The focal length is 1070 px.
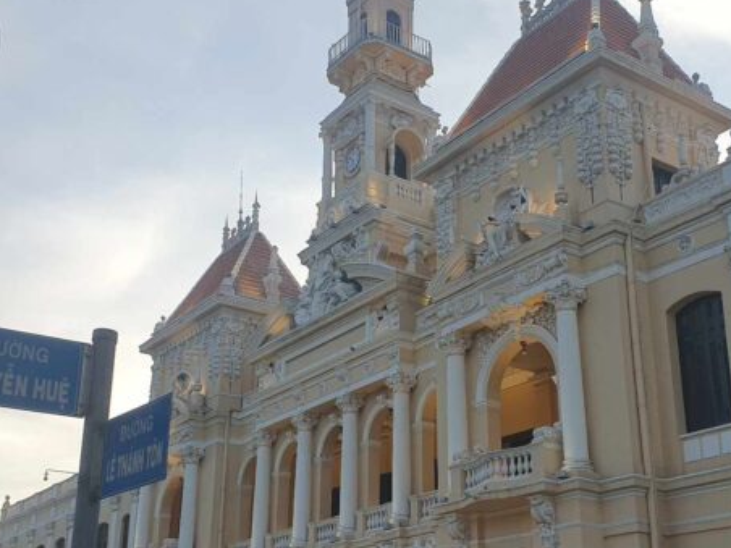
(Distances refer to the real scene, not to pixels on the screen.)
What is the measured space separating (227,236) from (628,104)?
25346 mm

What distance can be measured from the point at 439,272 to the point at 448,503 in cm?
620

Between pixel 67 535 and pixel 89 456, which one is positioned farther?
pixel 67 535

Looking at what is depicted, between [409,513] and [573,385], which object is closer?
[573,385]

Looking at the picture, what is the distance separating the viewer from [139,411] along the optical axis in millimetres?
7200

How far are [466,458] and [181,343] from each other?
20.6 metres

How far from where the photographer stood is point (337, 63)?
1590 inches

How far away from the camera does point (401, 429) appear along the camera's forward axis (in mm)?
28542

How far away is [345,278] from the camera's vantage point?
109 ft

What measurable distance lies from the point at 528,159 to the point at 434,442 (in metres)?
8.35

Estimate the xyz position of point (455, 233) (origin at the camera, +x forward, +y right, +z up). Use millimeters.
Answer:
(28059, 2366, 1060)

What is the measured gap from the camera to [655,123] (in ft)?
83.1

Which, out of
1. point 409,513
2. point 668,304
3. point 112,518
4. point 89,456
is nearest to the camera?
point 89,456

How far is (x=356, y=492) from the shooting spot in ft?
98.3

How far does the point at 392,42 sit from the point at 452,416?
18.7 meters

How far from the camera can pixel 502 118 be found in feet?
88.0

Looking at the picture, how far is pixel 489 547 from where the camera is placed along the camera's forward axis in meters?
23.3

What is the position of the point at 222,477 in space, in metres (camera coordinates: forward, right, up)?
(36.42, -4.85, -6.93)

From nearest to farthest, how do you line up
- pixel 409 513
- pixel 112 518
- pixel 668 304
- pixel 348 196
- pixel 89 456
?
pixel 89 456
pixel 668 304
pixel 409 513
pixel 348 196
pixel 112 518

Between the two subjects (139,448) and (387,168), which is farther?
(387,168)

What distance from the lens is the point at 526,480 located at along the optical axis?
22146mm

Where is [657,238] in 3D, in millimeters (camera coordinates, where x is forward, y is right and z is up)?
(23038, 6358, 776)

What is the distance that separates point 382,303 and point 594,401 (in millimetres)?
9486
